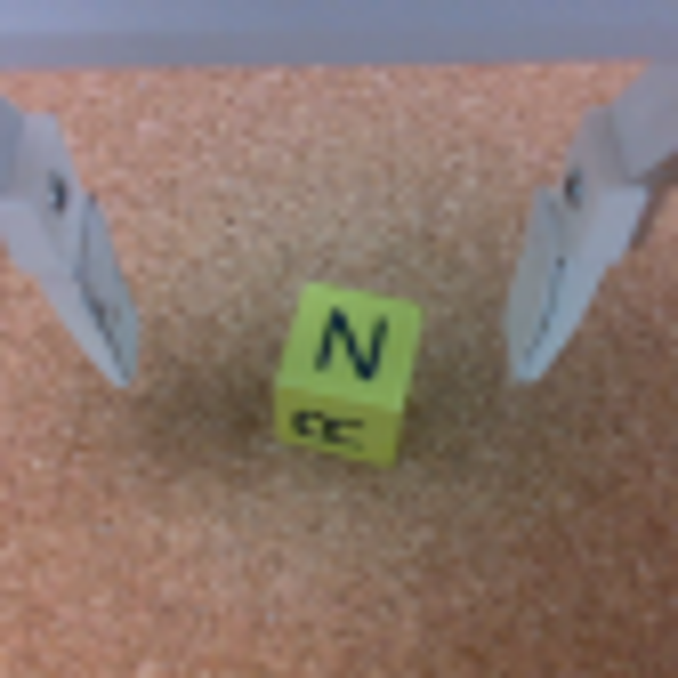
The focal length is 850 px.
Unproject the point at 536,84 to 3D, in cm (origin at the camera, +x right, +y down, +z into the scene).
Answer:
(7.5, -10.1, 33.8)

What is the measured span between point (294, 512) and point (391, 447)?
3.3 centimetres

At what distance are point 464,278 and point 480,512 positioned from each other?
0.272 ft

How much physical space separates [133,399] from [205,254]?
0.193 feet

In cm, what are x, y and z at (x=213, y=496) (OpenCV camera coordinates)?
(-3.8, 4.4, 24.0)

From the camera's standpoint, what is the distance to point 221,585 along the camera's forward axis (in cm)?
22.6

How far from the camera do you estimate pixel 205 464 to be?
9.64 inches

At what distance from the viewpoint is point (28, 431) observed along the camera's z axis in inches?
9.78

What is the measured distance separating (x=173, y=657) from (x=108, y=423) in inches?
2.79

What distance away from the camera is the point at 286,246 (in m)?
0.290

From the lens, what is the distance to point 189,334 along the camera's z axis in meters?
0.269

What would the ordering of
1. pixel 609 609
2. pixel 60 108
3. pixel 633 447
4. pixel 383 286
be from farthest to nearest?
pixel 60 108, pixel 383 286, pixel 633 447, pixel 609 609

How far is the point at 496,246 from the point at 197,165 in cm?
11.1

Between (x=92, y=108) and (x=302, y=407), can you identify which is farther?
(x=92, y=108)

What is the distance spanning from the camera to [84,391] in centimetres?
25.6

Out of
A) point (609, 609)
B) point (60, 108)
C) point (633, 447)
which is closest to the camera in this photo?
point (609, 609)

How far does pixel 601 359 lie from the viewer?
269 millimetres

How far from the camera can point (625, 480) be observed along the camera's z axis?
0.809ft

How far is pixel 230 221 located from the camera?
0.295 meters

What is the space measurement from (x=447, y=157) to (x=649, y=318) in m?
0.094

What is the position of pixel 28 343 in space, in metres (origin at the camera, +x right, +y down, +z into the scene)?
(-0.099, 0.001, 0.265)

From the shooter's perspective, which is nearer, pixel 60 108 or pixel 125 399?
pixel 125 399

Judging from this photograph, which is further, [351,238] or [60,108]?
[60,108]
